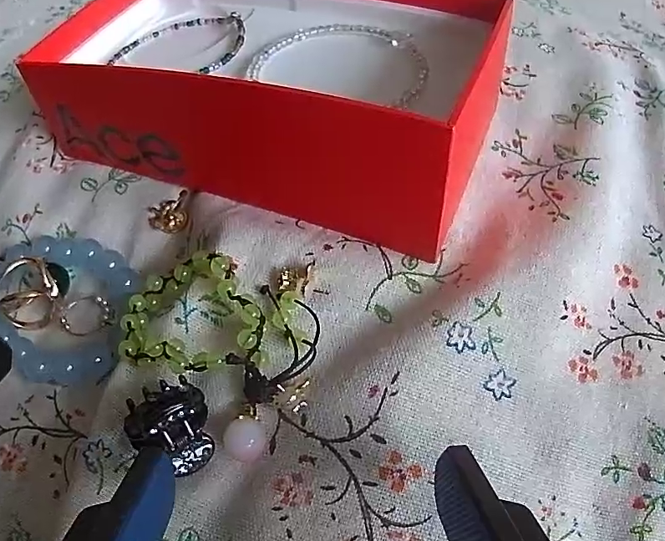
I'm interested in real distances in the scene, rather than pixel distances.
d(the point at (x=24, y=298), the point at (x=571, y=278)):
199 mm.
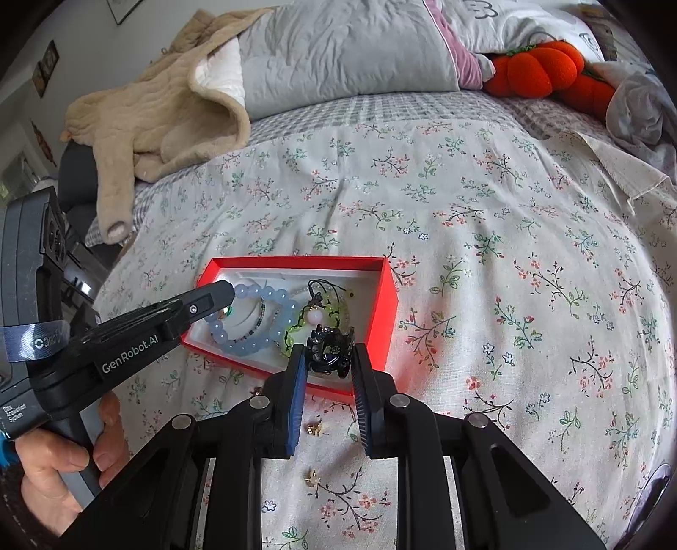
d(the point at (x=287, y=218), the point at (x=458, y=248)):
224 mm.
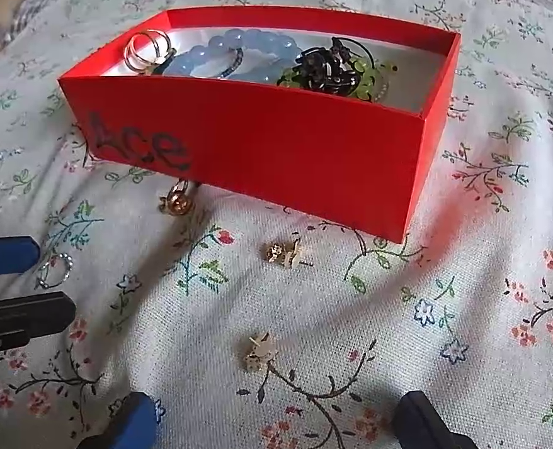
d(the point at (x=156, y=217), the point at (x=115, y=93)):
63 mm.
